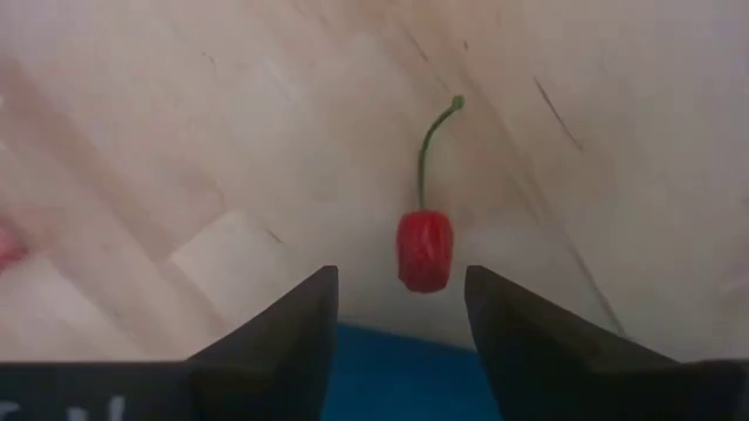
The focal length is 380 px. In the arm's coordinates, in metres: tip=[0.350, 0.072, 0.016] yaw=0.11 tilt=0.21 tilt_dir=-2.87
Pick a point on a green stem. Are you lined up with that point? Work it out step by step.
Green stem: pixel (421, 176)
Spot straight below the gripper: (409, 270)
Error right in the picture ≈ 0.001 m
Error up in the picture ≈ 0.023 m
Picture right, in the arm's axes = (cos(yaw), sin(yaw)) = (cos(0.11), sin(0.11)) = (0.994, 0.110)
Picture up, in the arm's axes = (-sin(yaw), cos(yaw)) = (-0.110, 0.994)
Move = error right × picture right + error up × picture up = 0.001 × (0.994, 0.110) + 0.023 × (-0.110, 0.994) = (-0.002, 0.023) m
New position = tip + move = (0.350, 0.072) + (-0.002, 0.023) = (0.348, 0.095) m
Distance to move = √((-0.002)² + 0.023²) = 0.023 m
Lined up (within 0.02 m)? 0.023 ≥ 0.02, so no
